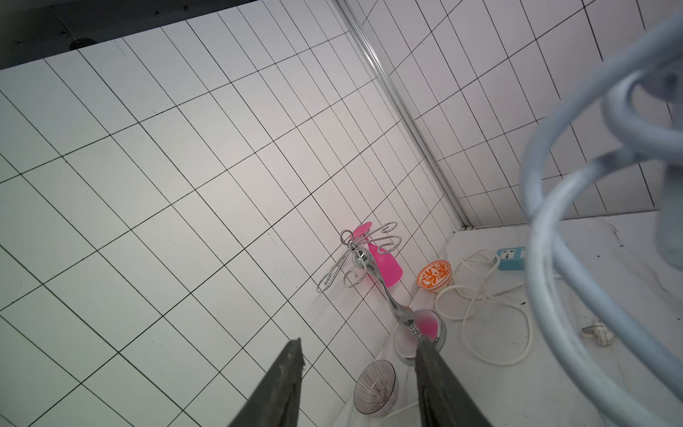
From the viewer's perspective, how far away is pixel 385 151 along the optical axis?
778mm

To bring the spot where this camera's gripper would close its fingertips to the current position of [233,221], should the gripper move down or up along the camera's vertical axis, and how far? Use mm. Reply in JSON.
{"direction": "up", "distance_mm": 35}

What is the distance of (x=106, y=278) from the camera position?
43.1cm

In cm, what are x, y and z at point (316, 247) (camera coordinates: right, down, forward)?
(-9.8, 8.3, 63.5)

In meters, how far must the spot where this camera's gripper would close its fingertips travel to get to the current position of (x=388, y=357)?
0.632

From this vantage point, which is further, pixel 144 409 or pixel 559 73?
pixel 559 73

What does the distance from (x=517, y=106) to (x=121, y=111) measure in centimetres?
88.6

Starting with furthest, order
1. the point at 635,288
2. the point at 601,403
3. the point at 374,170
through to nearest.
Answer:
the point at 374,170 > the point at 635,288 > the point at 601,403

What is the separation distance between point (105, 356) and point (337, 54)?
2.749ft

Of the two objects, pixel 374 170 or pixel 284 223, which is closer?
pixel 284 223

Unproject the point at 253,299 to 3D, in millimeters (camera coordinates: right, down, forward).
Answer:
(-230, 182, 552)

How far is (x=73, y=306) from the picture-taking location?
40.6cm

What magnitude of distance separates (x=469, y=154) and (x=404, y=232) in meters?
0.310

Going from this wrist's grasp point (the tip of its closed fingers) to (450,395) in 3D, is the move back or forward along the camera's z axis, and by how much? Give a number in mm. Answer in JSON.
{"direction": "back", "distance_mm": 28}

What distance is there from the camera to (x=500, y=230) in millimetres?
750

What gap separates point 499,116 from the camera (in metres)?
0.647

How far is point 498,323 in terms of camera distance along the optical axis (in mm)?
523

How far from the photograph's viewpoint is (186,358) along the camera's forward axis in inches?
18.68

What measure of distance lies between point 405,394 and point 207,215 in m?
0.567

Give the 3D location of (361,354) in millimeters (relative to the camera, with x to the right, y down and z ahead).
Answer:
(22, 365, 666)

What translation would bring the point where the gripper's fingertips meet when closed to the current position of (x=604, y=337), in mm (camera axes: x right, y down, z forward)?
(401, 133, 287)

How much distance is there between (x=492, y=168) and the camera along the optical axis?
2.447 ft

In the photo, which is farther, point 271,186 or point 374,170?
point 374,170

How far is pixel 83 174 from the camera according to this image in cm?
43.3

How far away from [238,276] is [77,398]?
28.7 cm

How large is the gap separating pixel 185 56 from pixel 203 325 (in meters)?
0.550

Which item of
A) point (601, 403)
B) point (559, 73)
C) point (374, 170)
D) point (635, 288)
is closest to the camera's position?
point (601, 403)
